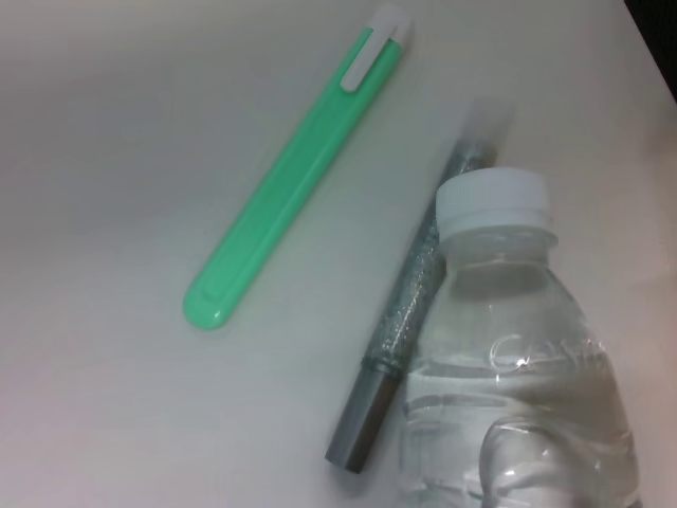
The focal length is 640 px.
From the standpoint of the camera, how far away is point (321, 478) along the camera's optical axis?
0.20 m

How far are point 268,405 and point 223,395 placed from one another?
1.5cm

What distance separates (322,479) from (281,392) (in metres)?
0.03

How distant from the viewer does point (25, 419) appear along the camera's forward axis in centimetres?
20.5

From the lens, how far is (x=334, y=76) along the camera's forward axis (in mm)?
225

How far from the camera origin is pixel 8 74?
0.23 m

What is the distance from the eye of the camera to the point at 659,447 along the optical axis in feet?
0.66

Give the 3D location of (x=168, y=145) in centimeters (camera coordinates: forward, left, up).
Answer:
(22.7, 6.2, 3.9)

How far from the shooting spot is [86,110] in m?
0.23

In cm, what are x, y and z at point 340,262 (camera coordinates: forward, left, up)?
(21.6, 0.2, -0.3)

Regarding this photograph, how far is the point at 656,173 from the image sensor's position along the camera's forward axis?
223 millimetres

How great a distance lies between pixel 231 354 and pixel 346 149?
3.19 inches

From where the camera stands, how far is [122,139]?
228 millimetres

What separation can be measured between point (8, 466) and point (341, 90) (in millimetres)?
162

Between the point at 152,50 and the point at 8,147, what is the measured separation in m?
0.06

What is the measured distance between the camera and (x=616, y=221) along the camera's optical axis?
0.22 meters

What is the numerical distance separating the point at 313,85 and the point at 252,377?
0.11 meters

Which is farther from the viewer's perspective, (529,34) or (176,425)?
(529,34)

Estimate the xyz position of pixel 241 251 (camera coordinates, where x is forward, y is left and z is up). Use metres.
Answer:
(0.210, 0.034, 0.001)

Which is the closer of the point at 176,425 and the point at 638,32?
the point at 176,425
